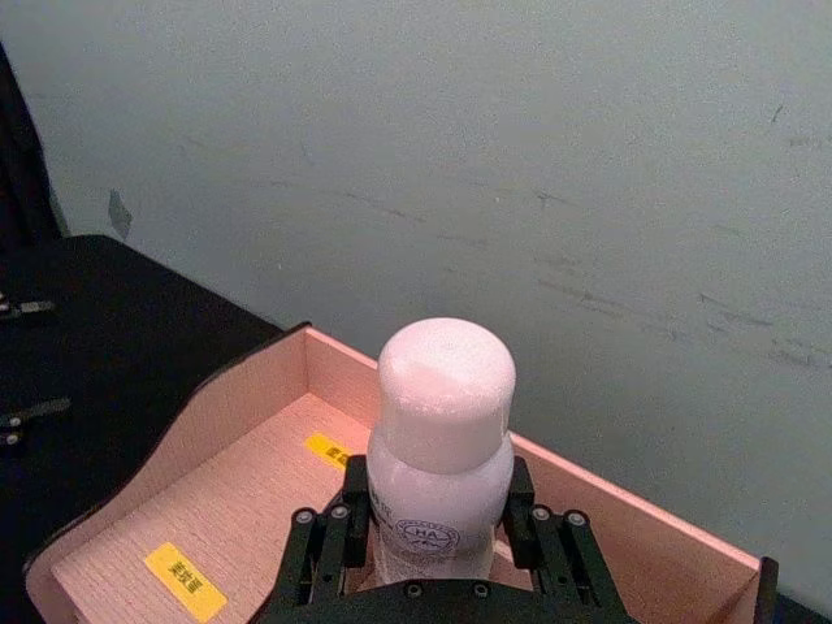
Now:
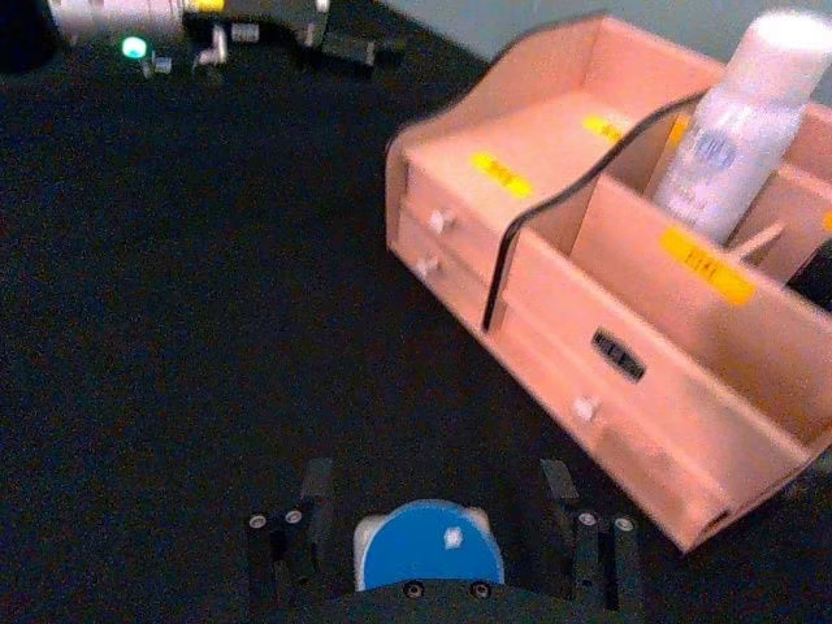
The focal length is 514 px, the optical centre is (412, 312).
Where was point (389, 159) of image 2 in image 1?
[30, 588]
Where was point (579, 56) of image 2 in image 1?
[291, 365]
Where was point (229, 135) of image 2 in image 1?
out of view
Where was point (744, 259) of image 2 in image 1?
out of view
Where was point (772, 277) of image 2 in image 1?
out of view
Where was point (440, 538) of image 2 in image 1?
out of view
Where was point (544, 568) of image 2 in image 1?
out of view
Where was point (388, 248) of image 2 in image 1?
out of view
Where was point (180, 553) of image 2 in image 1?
out of view
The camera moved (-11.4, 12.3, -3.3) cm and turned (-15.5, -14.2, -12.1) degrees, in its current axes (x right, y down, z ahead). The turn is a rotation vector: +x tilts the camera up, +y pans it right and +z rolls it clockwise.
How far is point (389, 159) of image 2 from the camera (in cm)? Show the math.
In image 1: (30, 588)
Lens distortion: small
With the camera's turn undone = (30, 588) rotated by (15.5, 14.2, 12.1) degrees = (194, 350)
Disparity in x = 194 - 389 = -195 px
Pixels from centre = 194 - 412 = -218 px
Depth = (focal length × move right - pixels from centre × move ahead) / disparity = (514 × (-11.4) - (-218) × (-3.3)) / (-195) = (-5859.6 - 719.4) / (-195) = -6579 / (-195) = 33.7 cm
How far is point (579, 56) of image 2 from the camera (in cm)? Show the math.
In image 1: (291, 365)
Lens distortion: small
With the camera's turn undone = (291, 365) rotated by (15.5, 14.2, 12.1) degrees = (426, 213)
Disparity in y = 213 - 56 = 157 px
Pixels from centre = 213 - 312 = -99 px
Depth = (focal length × move down - pixels from centre × move ahead) / disparity = (514 × 12.3 - (-99) × (-3.3)) / 157 = (6322.2 - 326.7) / 157 = 5995.5 / 157 = 38.2 cm
